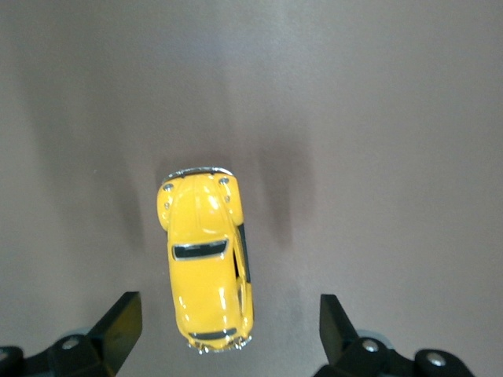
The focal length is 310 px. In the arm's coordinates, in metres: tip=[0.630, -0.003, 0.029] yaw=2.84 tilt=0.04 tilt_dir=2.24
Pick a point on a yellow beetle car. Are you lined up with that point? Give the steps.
Yellow beetle car: at (207, 263)
Spot straight below the gripper: (233, 300)
Error right in the picture ≈ -0.012 m
Error up in the picture ≈ 0.023 m
Picture right, in the arm's axes = (cos(yaw), sin(yaw)) = (cos(2.84), sin(2.84)) = (-0.955, 0.297)
Picture up, in the arm's axes = (-sin(yaw), cos(yaw)) = (-0.297, -0.955)
Move = error right × picture right + error up × picture up = -0.012 × (-0.955, 0.297) + 0.023 × (-0.297, -0.955) = (0.005, -0.026) m
New position = tip + move = (0.630, -0.003) + (0.005, -0.026) = (0.635, -0.029) m
Distance to move = √(0.005² + (-0.026)²) = 0.026 m
Lined up (within 0.02 m)? 0.026 ≥ 0.02, so no
